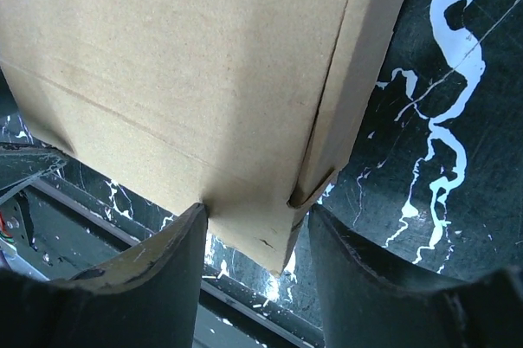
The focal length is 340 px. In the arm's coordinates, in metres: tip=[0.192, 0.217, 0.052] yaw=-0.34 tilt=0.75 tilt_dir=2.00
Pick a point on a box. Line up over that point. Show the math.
Box: at (209, 80)
Where the gripper would land: (259, 213)
Error right in the picture ≈ -0.008 m
Error up in the picture ≈ 0.059 m
Picture right, in the arm's axes = (cos(yaw), sin(yaw)) = (cos(-0.34), sin(-0.34)) = (0.943, -0.333)
Picture up, in the arm's axes = (-sin(yaw), cos(yaw)) = (0.333, 0.943)
Move = error right * picture right + error up * picture up = -0.008 * (0.943, -0.333) + 0.059 * (0.333, 0.943) = (0.012, 0.058) m
Goal = tip + move = (0.192, 0.217) + (0.012, 0.058) = (0.204, 0.275) m
Distance to move = sqrt(0.012^2 + 0.058^2) = 0.059 m
Lined up to begin with (within 0.02 m)? 0.059 >= 0.02, so no
